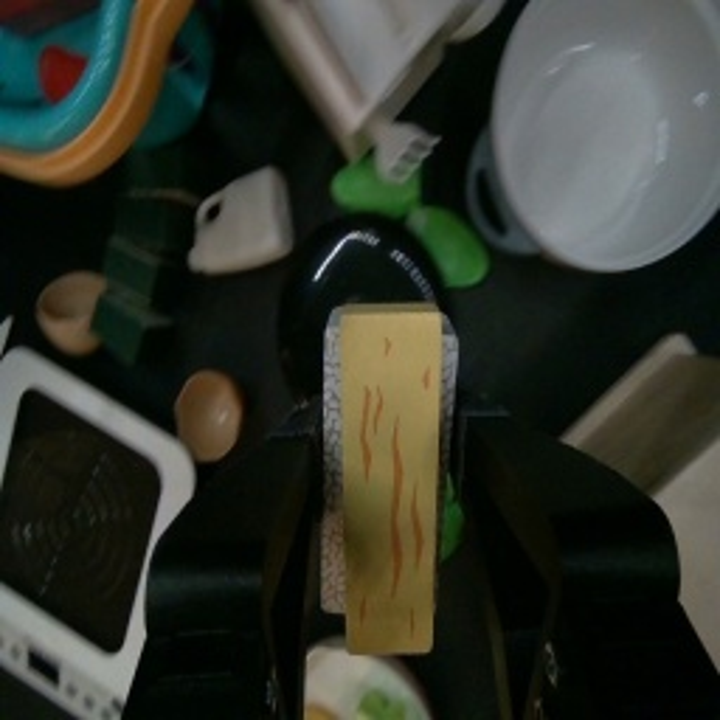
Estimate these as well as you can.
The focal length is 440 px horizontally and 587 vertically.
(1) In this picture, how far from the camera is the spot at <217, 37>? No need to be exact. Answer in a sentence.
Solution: Seen from the camera, the spot at <217, 37> lies at a depth of 0.34 m.
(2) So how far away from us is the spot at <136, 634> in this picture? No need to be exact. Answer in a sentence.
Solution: The z-distance from the camera to the spot at <136, 634> is 0.38 m.
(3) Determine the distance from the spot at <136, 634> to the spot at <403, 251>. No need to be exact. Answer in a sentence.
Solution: Taking depth into account, the spot at <136, 634> and the spot at <403, 251> are 0.33 m apart.
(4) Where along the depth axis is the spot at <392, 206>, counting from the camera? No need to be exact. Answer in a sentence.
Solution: The range from the camera to the spot at <392, 206> is 0.32 m.
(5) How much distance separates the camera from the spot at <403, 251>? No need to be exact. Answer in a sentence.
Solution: Looking through the camera, the spot at <403, 251> is about 0.31 m away.
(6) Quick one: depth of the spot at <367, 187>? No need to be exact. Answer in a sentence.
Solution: Seen from the camera, the spot at <367, 187> lies at a depth of 0.32 m.
